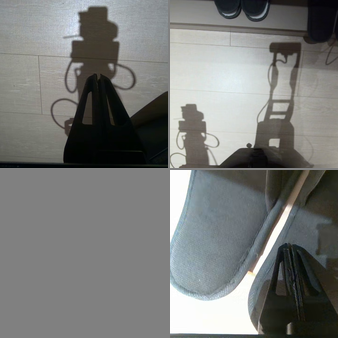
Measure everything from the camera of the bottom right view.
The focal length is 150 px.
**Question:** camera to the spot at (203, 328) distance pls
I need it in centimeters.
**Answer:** 22.4 cm

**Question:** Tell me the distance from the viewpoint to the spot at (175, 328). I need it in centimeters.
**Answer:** 24.8 cm

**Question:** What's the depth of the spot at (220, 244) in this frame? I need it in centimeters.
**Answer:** 14.0 cm

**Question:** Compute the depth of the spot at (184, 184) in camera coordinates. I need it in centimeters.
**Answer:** 15.3 cm

